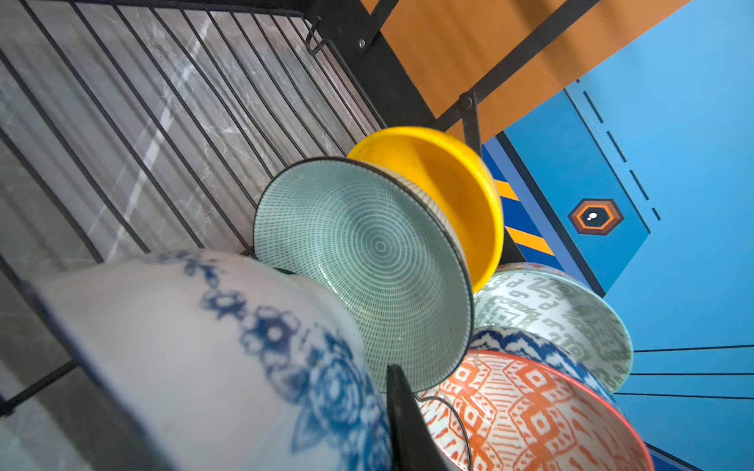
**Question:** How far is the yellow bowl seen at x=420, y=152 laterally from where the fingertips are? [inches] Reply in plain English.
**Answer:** The side-to-side move that centers the gripper on the yellow bowl seen at x=420, y=152 is 1.3 in to the right.

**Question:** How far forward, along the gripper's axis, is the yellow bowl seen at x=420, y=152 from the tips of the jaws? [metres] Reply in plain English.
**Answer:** Ignoring sideways offset, the yellow bowl seen at x=420, y=152 is ahead of the fingertips along the approach axis by 0.093 m.

